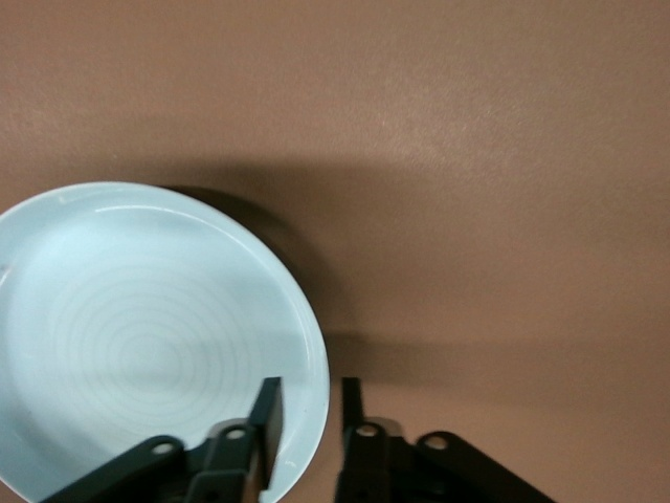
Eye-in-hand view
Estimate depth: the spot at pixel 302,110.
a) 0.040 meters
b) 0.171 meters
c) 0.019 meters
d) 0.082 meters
b) 0.171 meters

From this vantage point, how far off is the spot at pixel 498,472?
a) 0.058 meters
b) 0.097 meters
b) 0.097 meters

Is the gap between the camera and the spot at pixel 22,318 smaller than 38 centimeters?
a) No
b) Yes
b) Yes

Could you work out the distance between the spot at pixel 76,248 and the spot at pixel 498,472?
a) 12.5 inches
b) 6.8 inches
b) 6.8 inches

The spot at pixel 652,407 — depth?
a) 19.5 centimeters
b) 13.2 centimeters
a) 19.5 centimeters

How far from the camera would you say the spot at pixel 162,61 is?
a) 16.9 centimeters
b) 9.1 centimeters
a) 16.9 centimeters

